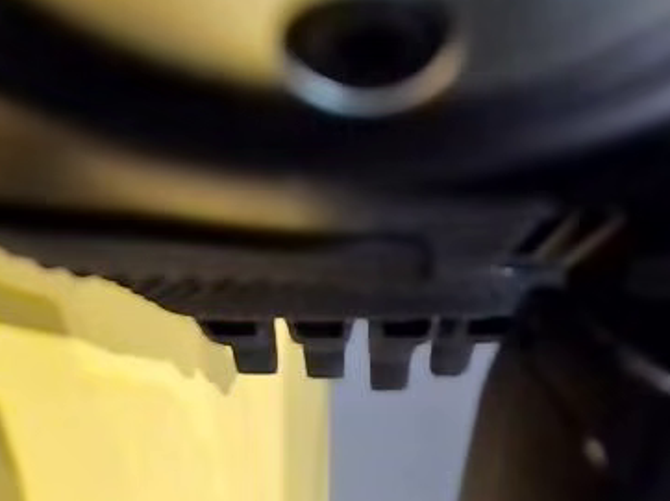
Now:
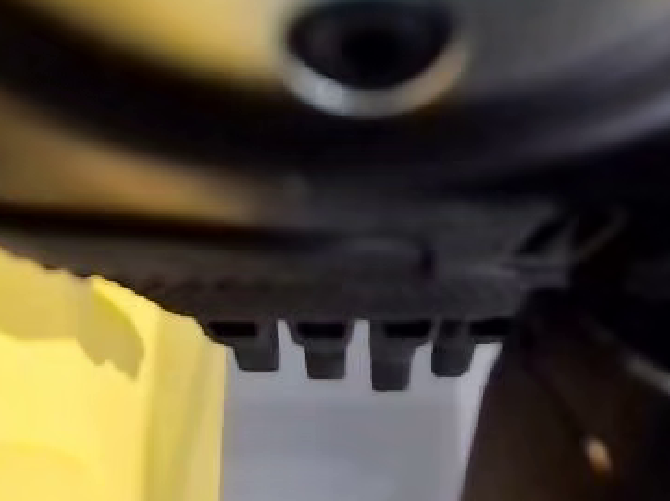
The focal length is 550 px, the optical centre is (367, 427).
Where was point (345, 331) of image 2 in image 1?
on the gripper
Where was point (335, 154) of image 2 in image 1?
on the gripper
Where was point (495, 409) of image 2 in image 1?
on the gripper
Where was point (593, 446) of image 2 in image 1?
on the gripper
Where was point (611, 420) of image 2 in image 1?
on the gripper
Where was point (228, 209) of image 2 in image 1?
on the gripper
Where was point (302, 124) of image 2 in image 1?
on the gripper
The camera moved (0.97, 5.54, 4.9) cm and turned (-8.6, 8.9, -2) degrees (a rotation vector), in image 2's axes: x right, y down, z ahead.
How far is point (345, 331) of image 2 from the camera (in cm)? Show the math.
In image 1: it moves with the camera, so can't triangulate
Depth: about 10.6 cm
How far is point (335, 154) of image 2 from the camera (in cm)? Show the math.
In image 1: it moves with the camera, so can't triangulate
Depth: about 4.7 cm
